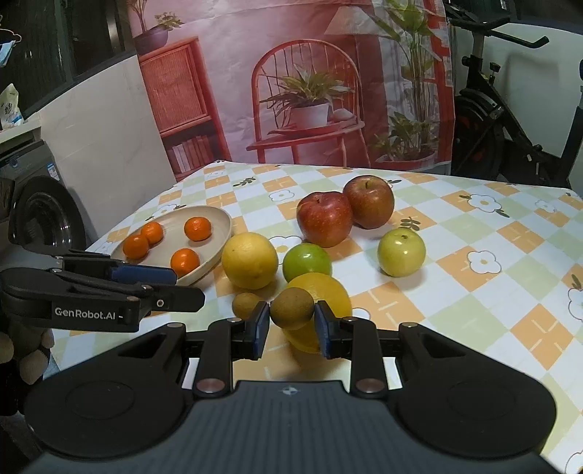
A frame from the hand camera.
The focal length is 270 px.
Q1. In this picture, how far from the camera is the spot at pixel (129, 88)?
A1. 88.9 cm

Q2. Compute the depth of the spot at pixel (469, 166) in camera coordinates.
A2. 112.4 cm

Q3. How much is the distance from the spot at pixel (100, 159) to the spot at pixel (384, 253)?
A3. 130.1 cm

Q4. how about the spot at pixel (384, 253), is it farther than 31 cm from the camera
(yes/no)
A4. No

